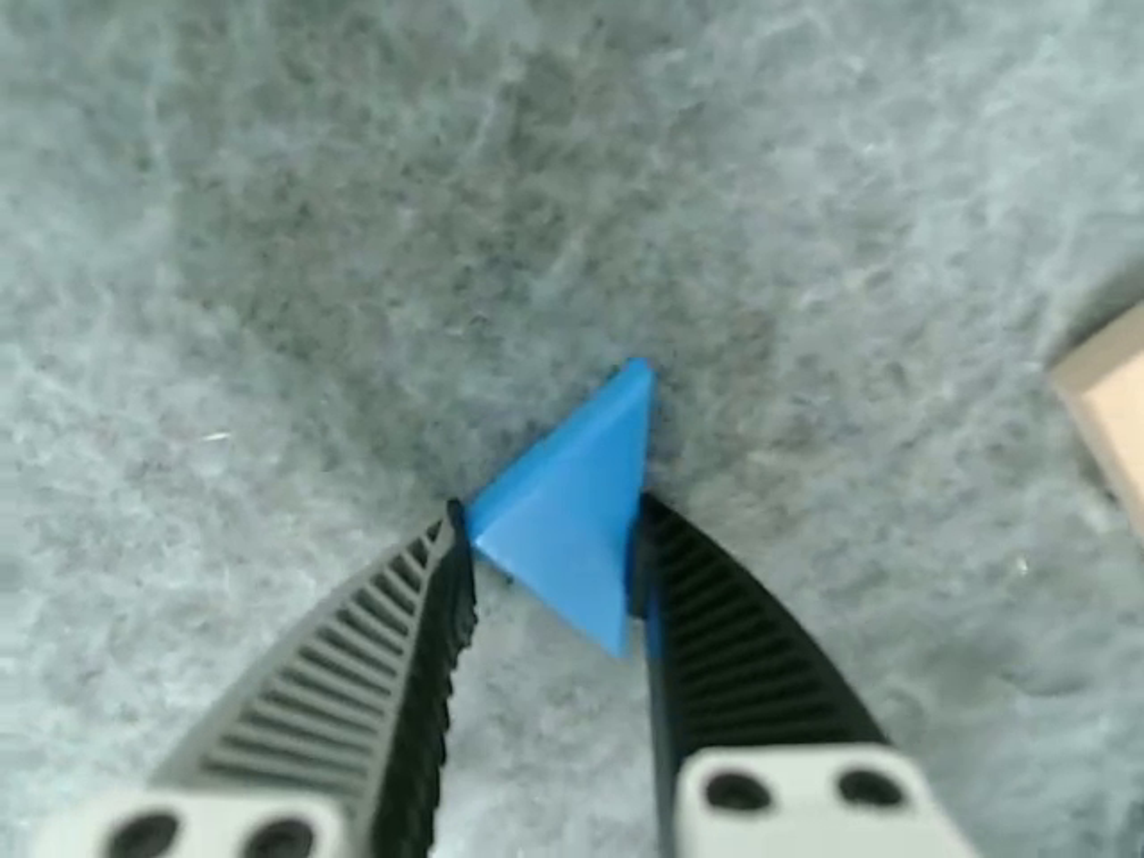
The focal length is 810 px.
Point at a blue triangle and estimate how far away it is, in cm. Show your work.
Position in the image: (569, 494)
Opposite edges: (482, 491), (638, 508)
Size in pixels = √((638 - 482)² + (508 - 491)²) = 157 px
Actual size ≈ 2.3 cm
Distance from the camera = focal length × actual size / size in pixels = 810 × 2.3 / 157 = 11.9 cm
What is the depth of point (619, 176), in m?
0.103
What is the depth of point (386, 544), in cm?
12.5
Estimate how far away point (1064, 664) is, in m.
0.141
